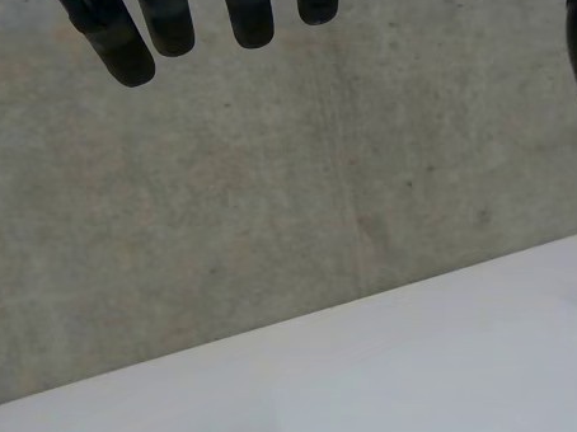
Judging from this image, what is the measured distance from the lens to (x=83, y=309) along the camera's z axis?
26.73 inches

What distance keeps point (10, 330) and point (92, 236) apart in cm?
15.9

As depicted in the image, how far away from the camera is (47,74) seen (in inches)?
24.35

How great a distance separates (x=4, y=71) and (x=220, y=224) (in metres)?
0.31

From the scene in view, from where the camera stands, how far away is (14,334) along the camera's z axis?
0.67 metres

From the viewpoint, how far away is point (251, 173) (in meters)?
0.68

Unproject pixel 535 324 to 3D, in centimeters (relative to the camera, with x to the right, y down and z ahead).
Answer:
(29.9, 13.2, 58.0)

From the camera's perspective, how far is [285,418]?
0.52m

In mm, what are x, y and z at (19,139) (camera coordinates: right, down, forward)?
(-322, -93, 626)

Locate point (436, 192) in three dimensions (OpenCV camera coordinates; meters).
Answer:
(0.222, -0.035, 0.732)

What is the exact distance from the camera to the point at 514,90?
0.72 metres

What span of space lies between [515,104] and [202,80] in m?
0.46

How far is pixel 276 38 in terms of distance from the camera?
2.155 ft

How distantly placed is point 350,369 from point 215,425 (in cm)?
16.0

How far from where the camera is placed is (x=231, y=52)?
64.9 centimetres

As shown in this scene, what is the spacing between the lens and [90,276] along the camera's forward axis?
0.67m

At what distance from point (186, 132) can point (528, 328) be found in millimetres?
490

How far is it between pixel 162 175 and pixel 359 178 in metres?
0.27
